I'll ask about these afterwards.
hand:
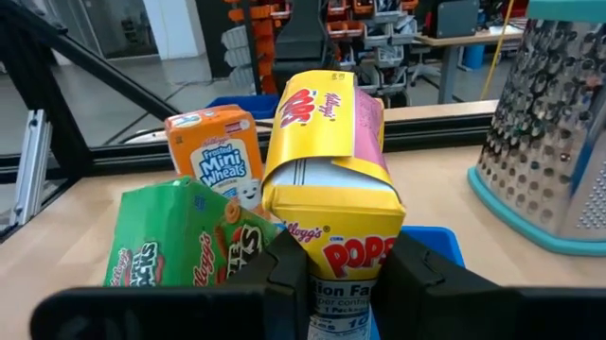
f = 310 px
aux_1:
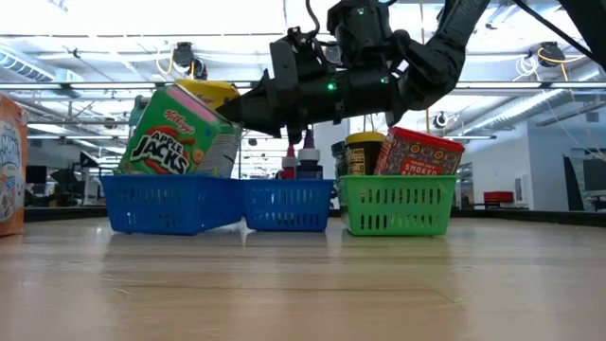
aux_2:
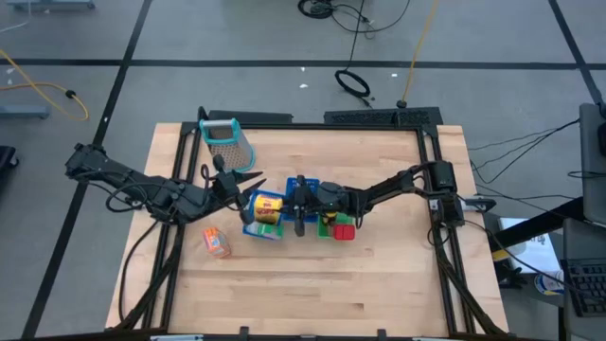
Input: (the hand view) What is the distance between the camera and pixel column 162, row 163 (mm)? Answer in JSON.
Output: {"value_mm": 449}
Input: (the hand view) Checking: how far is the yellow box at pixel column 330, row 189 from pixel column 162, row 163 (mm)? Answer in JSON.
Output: {"value_mm": 432}
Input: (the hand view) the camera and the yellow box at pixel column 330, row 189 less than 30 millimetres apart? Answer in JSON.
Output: {"value": false}
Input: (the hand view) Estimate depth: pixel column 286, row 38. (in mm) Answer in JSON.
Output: {"value_mm": 383}
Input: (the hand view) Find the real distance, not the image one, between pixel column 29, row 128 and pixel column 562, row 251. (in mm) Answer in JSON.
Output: {"value_mm": 609}
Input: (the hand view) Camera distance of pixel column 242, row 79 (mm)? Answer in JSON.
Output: {"value_mm": 2491}
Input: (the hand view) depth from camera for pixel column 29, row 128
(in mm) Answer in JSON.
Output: {"value_mm": 398}
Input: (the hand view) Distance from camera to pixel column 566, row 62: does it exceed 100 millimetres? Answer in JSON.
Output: {"value": true}
